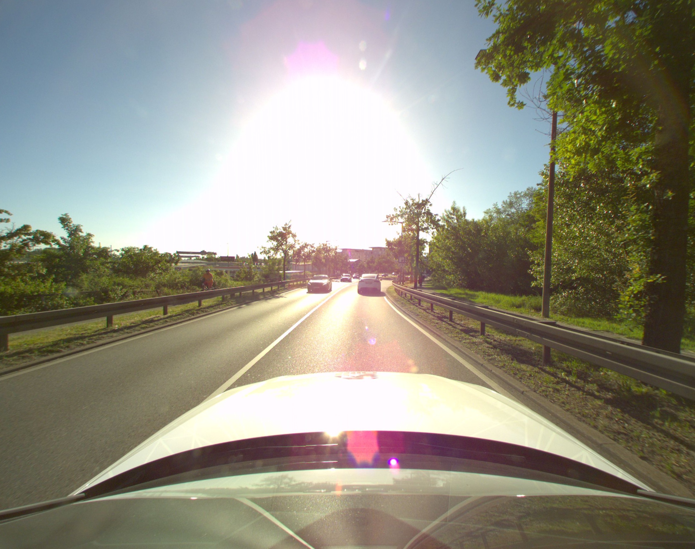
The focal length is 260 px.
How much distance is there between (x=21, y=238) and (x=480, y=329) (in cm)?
1610

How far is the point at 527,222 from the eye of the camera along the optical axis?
37.2 metres

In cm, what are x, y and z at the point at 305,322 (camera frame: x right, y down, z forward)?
(-149, 155, 827)

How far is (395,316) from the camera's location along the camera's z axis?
9652 mm

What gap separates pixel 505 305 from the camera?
12361 mm

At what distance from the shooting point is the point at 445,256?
961 inches

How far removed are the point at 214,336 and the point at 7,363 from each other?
455cm

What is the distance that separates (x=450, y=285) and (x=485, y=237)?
4992 mm

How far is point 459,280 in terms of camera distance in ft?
77.8

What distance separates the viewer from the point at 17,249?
9806 millimetres

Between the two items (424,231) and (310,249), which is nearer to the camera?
(424,231)

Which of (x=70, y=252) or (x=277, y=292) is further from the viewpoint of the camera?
(x=277, y=292)

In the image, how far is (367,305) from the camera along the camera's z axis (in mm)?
12854

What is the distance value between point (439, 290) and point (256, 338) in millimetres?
19591

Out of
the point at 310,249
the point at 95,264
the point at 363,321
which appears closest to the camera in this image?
the point at 363,321

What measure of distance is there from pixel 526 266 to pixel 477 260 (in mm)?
3690

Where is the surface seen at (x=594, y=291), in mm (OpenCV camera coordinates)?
(9348, 716, 10034)

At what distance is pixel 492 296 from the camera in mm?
14363

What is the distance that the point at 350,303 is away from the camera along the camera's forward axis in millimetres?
14114

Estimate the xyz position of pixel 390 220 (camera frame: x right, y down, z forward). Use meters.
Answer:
(2.07, -2.85, 14.25)

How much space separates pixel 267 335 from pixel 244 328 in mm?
1288

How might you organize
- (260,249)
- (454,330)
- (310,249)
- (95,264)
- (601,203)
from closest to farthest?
(454,330) < (601,203) < (95,264) < (260,249) < (310,249)
